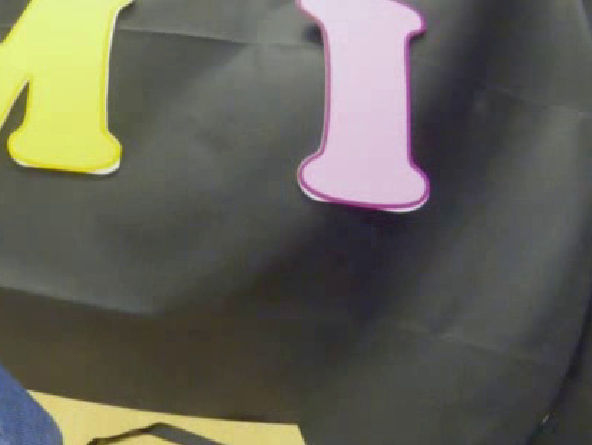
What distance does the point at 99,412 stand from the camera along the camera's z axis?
1.807 ft

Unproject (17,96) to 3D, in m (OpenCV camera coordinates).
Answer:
(-0.325, -0.191, 0.497)

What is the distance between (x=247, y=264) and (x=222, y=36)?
1.011 ft

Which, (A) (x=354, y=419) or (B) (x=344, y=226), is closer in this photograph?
(B) (x=344, y=226)

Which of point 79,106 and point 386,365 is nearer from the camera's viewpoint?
point 79,106

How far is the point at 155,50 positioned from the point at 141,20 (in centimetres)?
5.1

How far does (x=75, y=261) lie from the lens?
0.513m

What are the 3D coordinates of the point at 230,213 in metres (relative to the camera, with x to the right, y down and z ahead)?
(-0.076, -0.012, 0.539)

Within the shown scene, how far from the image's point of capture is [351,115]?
543 mm

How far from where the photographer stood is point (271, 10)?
549mm

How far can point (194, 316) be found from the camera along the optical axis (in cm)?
55.2

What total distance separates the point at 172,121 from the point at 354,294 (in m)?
0.319

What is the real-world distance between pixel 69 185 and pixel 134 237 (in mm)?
106

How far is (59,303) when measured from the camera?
51.0cm

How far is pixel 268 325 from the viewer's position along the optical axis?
57.9cm

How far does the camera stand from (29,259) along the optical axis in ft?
1.647

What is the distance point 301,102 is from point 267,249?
0.194m

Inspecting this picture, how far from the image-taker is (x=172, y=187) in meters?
0.529

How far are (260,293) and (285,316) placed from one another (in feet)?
0.163

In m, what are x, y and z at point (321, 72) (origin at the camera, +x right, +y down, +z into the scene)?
(0.048, -0.196, 0.545)
